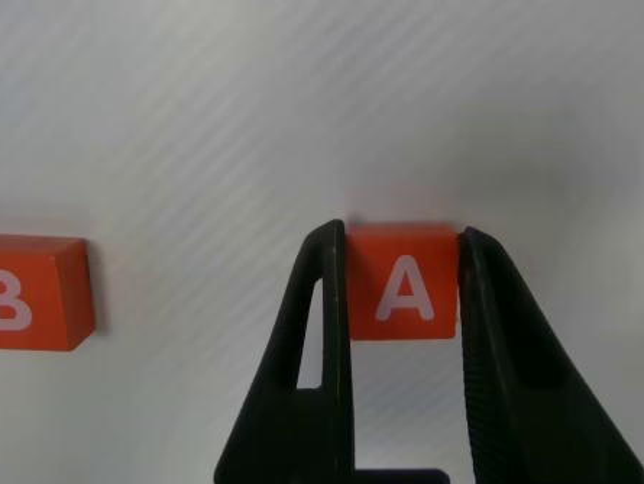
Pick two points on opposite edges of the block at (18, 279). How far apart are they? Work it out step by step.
Physical size ≈ 3.1 cm
Edge pixels: (18, 235), (18, 348)
Apparent size = 348 - 235 = 113 px
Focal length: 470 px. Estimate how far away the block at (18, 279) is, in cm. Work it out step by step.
Depth = focal length · physical size / apparent size = 470 · 3.1 / 113 = 12.9 cm
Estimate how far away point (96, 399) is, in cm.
15.0
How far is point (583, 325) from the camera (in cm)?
14.8
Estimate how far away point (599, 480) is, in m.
0.062
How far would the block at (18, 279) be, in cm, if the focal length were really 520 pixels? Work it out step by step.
Depth = focal length · physical size / apparent size = 520 · 3.1 / 113 = 14.3 cm
